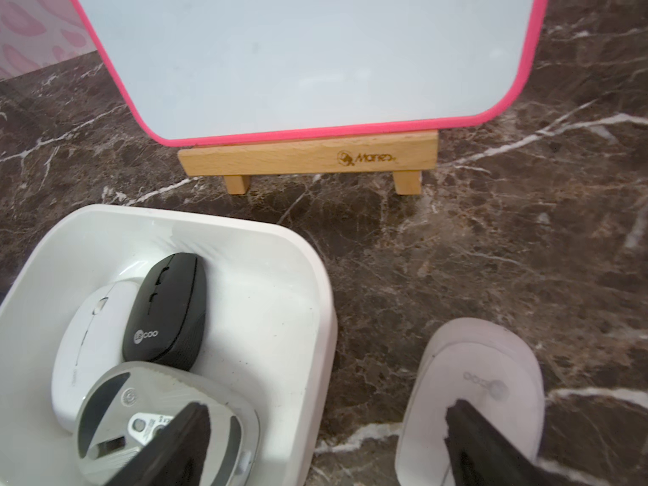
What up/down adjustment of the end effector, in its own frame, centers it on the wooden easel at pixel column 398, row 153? 6.2 cm up
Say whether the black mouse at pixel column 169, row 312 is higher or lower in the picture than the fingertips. higher
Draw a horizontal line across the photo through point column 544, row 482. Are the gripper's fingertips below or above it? above
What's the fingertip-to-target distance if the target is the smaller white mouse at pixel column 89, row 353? about 21.0 cm
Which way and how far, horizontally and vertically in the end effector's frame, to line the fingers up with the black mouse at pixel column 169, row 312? 11.4 cm left, then 4.0 cm down
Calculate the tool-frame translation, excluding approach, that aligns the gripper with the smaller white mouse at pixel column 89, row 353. 17.5 cm left, then 6.7 cm down
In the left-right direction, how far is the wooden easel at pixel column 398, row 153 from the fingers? 4.5 cm right
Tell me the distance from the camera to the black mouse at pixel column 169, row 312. about 20.9 cm
